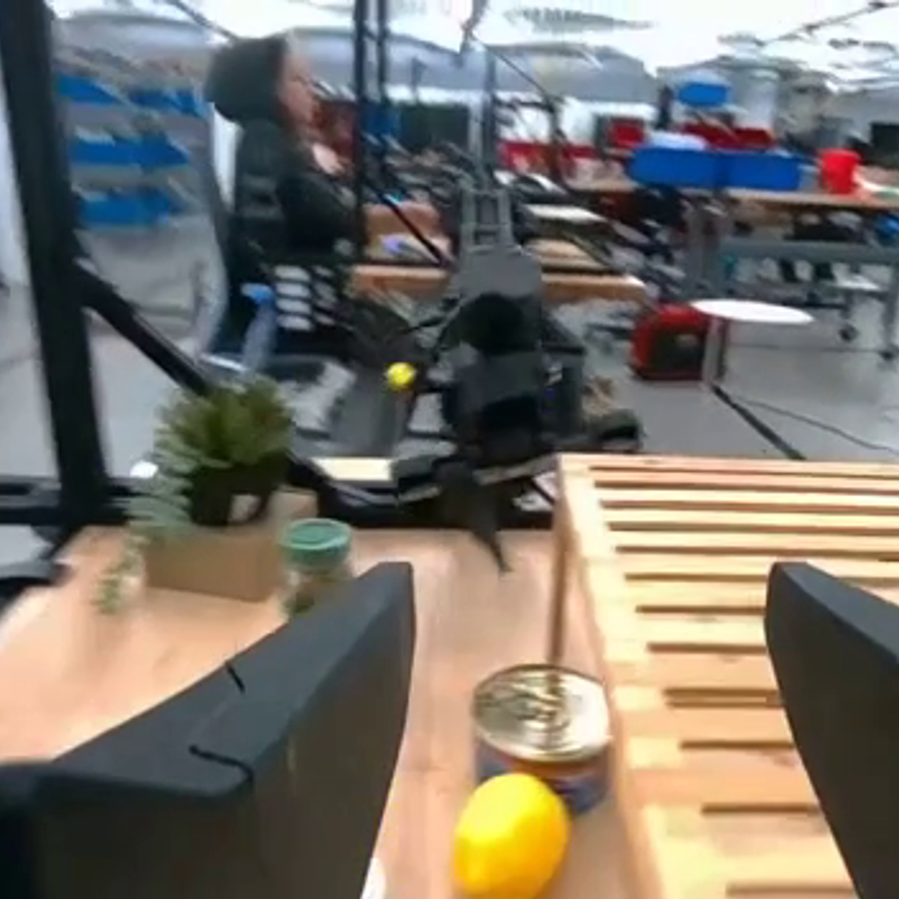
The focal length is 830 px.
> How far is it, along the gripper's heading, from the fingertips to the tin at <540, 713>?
Something like 28.5 cm.
